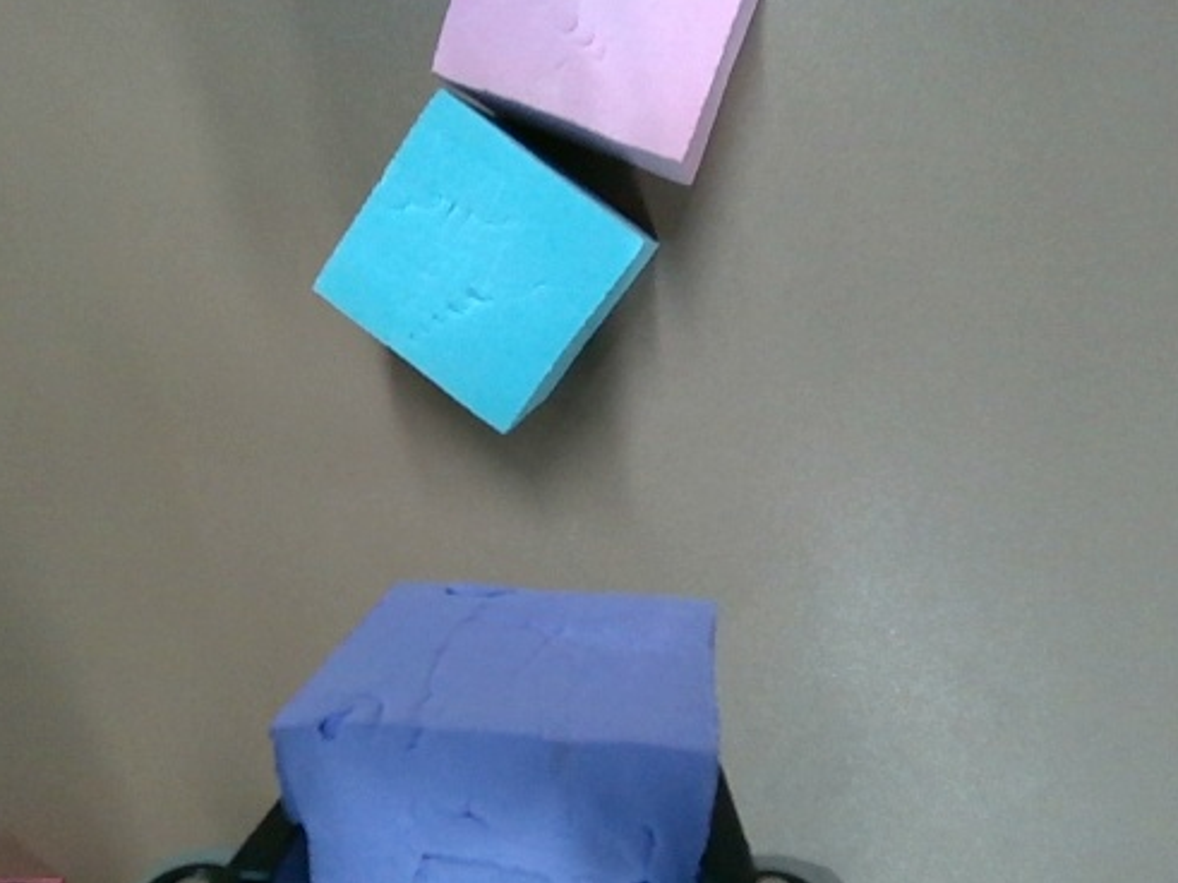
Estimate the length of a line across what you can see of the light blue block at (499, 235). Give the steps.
Actual size ≈ 5.7 cm
Endpoints: (409, 359), (549, 167)
Size in pixels = √((549 − 409)² + (359 − 167)²) = 238 px
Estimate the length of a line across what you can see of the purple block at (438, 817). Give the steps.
Actual size ≈ 5.9 cm
Endpoints: (293, 817), (708, 817)
Size in pixels = 708 − 293 = 415 px
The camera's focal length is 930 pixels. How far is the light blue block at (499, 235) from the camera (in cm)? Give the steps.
Depth = focal length × actual size / size in pixels = 930 × 5.7 / 238 = 22.3 cm
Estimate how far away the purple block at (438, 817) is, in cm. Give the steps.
Depth = focal length × actual size / size in pixels = 930 × 5.9 / 415 = 13.2 cm
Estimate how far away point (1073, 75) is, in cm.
24.8
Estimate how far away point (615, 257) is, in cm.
21.9
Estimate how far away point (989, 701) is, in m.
0.291
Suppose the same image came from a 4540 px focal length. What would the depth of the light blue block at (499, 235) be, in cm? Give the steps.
Depth = focal length × actual size / size in pixels = 4540 × 5.7 / 238 = 108.7 cm
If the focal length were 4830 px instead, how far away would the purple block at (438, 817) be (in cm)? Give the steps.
Depth = focal length × actual size / size in pixels = 4830 × 5.9 / 415 = 68.7 cm
